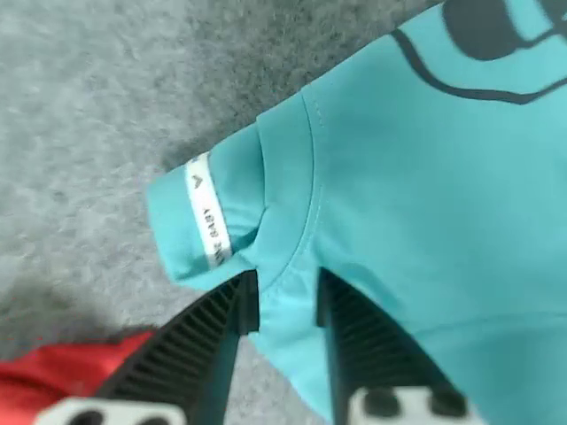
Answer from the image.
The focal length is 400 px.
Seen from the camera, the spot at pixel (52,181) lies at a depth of 190 mm.
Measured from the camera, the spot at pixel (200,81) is 175 mm away.
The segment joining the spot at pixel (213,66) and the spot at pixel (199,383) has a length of 134 mm.
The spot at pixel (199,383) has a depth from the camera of 84 mm.
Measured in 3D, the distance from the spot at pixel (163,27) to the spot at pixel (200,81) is 27 mm.
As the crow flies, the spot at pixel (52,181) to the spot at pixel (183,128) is 69 mm.
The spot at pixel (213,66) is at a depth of 173 mm.
